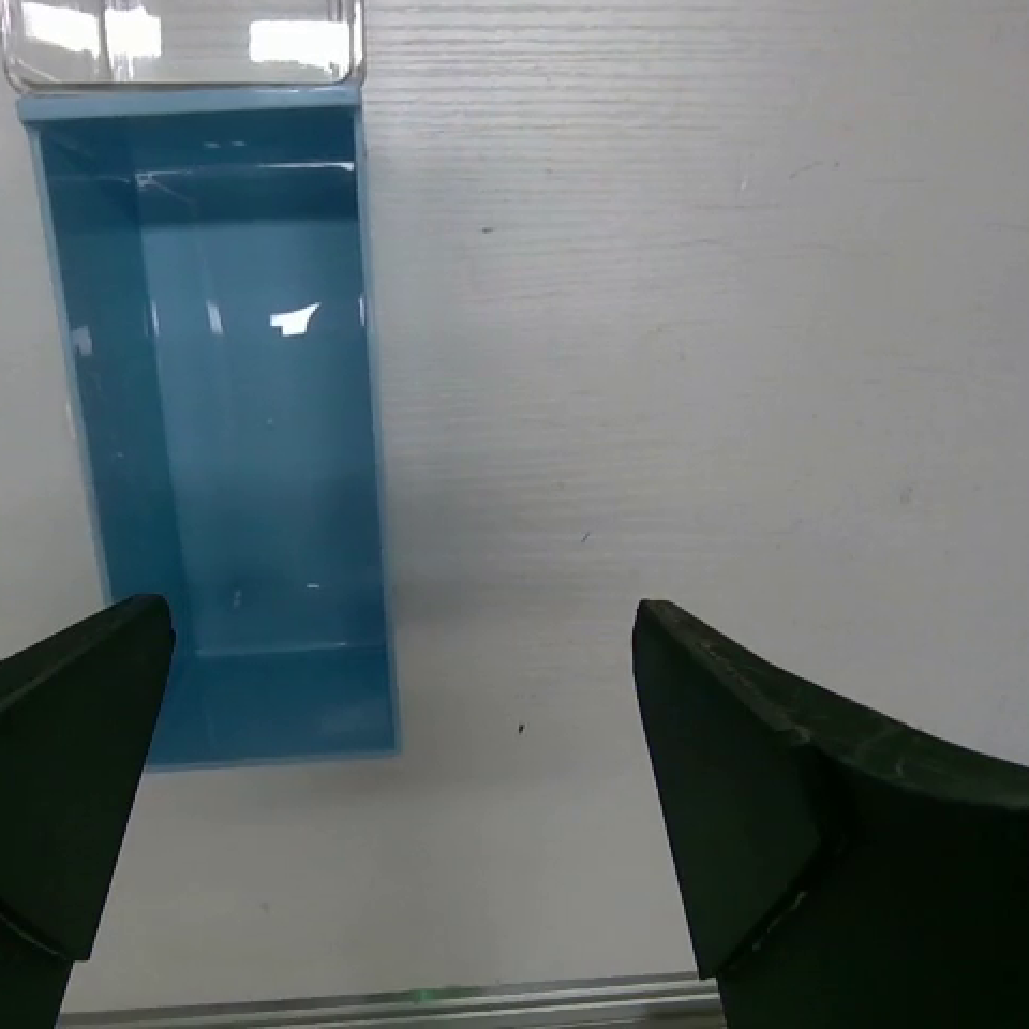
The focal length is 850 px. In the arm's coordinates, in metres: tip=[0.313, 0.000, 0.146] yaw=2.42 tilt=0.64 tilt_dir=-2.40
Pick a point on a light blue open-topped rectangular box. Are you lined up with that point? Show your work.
Light blue open-topped rectangular box: at (202, 209)
Where the gripper would land if it went straight down: (384, 480)
Error right in the image ≈ -0.054 m
Error up in the image ≈ 0.083 m
Image right, in the arm's axes = (cos(yaw), sin(yaw)) = (cos(2.42), sin(2.42)) = (-0.751, 0.661)
Image up, in the arm's axes = (-sin(yaw), cos(yaw)) = (-0.661, -0.751)
Move = error right × image right + error up × image up = -0.054 × (-0.751, 0.661) + 0.083 × (-0.661, -0.751) = (-0.014, -0.098) m
New position = tip + move = (0.313, 0.000) + (-0.014, -0.098) = (0.299, -0.098) m
Distance to move = √((-0.014)² + (-0.098)²) = 0.099 m
Lined up (within 0.02 m)? 0.099 ≥ 0.02, so no
